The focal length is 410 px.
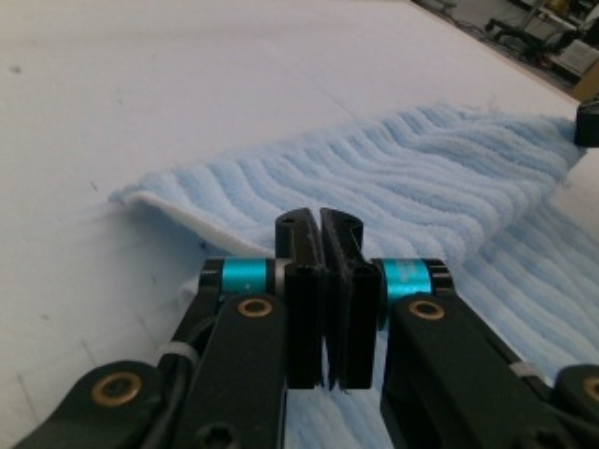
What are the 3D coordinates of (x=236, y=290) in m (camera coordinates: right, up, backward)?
(-0.013, -0.014, -0.083)

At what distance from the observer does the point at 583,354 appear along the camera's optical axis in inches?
7.92

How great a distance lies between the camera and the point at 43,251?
14.9 centimetres

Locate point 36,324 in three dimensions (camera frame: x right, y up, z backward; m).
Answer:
(-0.088, -0.034, -0.130)

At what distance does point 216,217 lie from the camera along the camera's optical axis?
181mm

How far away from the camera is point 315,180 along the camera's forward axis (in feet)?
0.728

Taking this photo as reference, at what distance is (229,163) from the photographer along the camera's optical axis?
0.212m

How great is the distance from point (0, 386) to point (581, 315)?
0.851 feet

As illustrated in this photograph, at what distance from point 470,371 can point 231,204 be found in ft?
0.485

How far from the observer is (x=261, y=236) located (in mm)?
176

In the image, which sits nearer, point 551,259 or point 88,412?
point 88,412

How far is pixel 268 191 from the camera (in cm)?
20.7

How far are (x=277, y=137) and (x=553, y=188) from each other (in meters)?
0.163

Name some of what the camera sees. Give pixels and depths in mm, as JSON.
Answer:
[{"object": "towel", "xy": [403, 178], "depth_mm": 229}]

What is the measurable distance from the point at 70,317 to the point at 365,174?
0.163 metres

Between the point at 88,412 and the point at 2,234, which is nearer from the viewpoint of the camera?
the point at 88,412

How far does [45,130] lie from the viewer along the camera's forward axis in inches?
7.54

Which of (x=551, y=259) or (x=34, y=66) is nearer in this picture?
(x=34, y=66)
